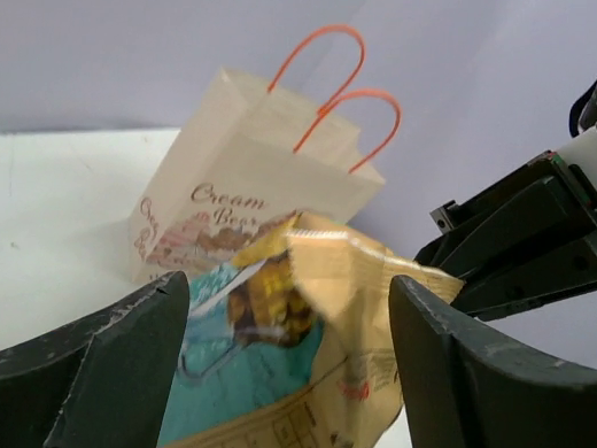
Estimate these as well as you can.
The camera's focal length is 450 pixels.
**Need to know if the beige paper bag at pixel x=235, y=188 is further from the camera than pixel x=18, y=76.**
no

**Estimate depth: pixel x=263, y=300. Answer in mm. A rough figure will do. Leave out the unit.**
167

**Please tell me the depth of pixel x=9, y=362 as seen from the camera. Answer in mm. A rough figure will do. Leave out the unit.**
75

